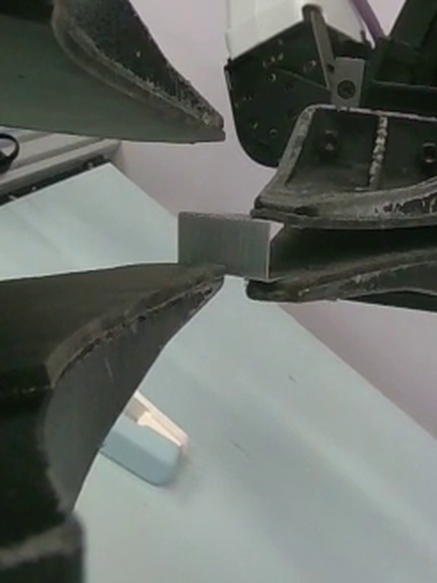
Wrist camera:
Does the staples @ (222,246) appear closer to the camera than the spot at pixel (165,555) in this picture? Yes
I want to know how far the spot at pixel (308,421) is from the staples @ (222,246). Roughly 59.9 cm
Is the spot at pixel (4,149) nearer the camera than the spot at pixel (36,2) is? No
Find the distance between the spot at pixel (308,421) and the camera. Roughly 72.6 cm
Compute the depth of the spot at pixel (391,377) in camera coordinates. Roughly 82.5 cm
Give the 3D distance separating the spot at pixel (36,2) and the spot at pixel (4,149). Roughly 70.8 cm
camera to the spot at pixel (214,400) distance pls Roughly 66.4 cm
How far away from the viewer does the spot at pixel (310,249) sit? Roughly 16.5 cm
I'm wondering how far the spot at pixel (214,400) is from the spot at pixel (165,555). Roughly 17.3 cm
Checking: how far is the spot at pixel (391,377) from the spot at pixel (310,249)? Roughly 69.3 cm
